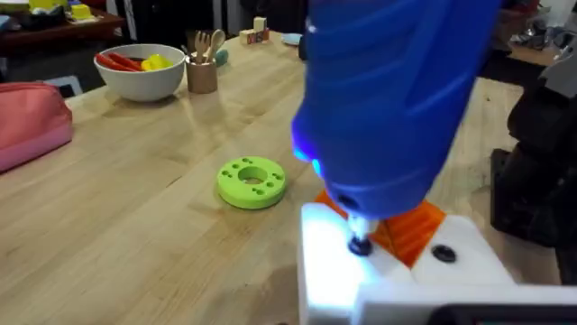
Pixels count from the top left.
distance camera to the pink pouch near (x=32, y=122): 0.436 m
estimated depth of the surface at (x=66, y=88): 1.361 m
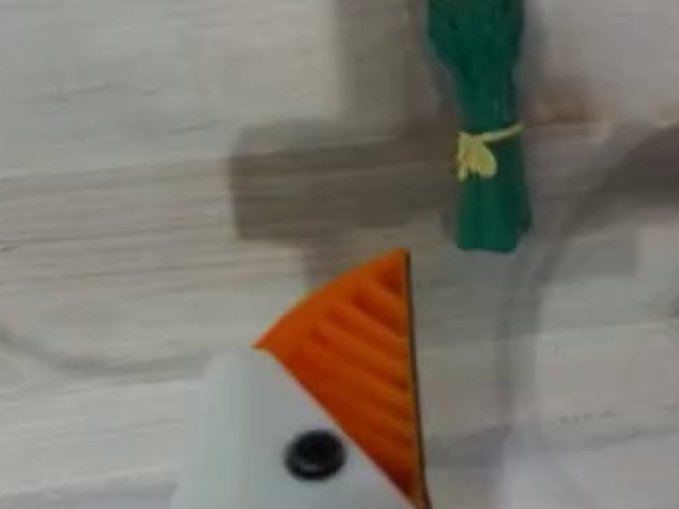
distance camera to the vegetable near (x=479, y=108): 0.267 m
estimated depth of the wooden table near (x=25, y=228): 0.295 m
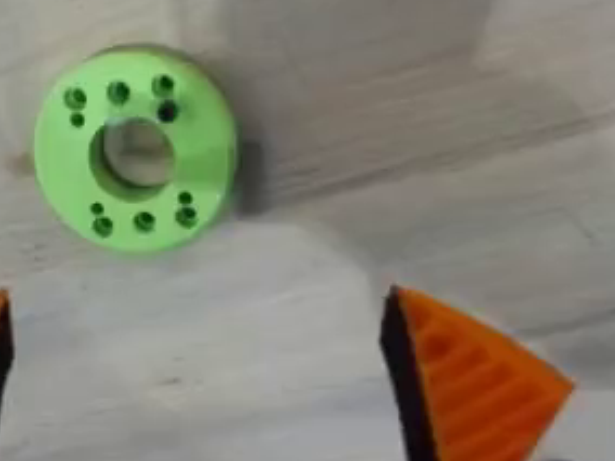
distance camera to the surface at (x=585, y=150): 0.352 m
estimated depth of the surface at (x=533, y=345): 0.385 m
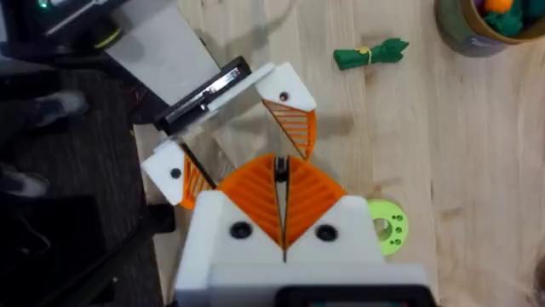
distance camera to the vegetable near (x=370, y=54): 0.444 m
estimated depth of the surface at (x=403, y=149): 0.482 m
